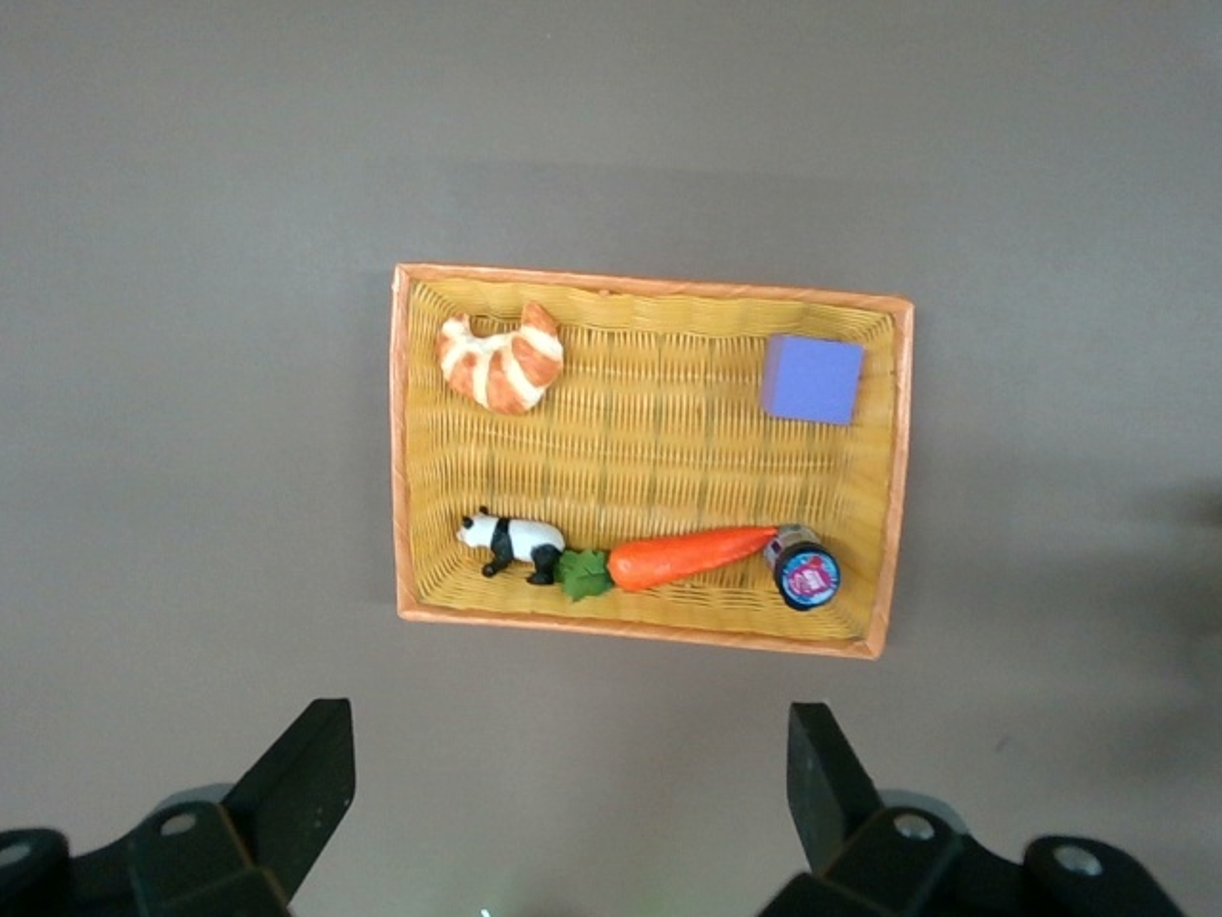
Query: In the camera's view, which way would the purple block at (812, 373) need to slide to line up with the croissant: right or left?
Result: left
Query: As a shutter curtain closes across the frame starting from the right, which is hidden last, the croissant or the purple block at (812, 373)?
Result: the croissant
